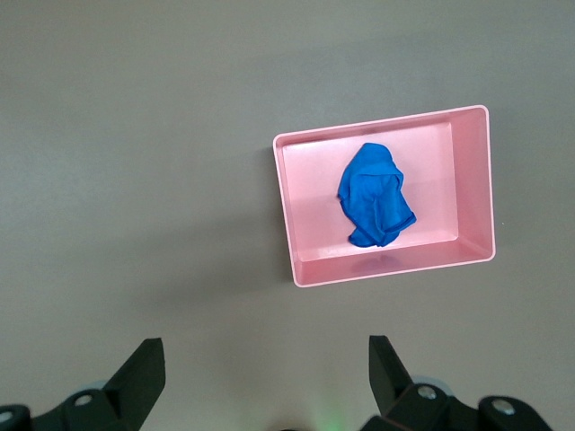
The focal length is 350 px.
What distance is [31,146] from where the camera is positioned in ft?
2.02

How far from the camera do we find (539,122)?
604 mm

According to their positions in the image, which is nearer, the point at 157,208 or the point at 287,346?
the point at 157,208

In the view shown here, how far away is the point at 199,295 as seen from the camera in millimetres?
662

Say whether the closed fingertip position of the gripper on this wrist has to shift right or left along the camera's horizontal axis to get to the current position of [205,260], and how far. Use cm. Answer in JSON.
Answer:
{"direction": "left", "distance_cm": 14.7}

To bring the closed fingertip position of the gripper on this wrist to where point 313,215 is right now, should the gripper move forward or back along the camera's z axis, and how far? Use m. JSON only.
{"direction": "forward", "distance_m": 0.473}

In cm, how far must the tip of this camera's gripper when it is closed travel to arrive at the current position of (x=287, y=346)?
55.2

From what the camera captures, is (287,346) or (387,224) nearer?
(387,224)

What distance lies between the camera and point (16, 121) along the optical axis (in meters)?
0.61

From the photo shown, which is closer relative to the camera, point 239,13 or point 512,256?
point 239,13

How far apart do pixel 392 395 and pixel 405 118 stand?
1.552 ft

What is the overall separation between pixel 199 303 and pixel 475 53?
667 mm

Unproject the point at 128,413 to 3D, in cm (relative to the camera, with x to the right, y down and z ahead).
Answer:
(-5.5, 6.7, 11.7)

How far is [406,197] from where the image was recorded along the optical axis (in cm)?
63.0

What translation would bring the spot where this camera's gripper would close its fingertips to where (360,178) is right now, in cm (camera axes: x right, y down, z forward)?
(13.3, -12.6, 43.3)

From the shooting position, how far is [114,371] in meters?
0.69

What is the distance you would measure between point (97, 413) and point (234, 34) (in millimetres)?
606

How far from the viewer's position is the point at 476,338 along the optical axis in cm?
67.6

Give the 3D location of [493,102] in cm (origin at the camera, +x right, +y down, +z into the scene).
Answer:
(35.5, -19.9, 59.9)

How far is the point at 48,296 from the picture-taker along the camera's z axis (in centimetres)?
66.4

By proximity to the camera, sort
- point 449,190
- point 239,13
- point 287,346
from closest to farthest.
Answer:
1. point 239,13
2. point 449,190
3. point 287,346

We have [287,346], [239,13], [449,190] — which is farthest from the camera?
[287,346]

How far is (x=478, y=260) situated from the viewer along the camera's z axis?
553 millimetres

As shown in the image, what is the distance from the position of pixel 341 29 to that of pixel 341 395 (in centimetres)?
68.7

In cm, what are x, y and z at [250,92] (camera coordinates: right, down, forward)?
(-6.8, -21.5, 59.8)

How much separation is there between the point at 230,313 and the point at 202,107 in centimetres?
38.5

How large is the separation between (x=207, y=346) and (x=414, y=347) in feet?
1.34
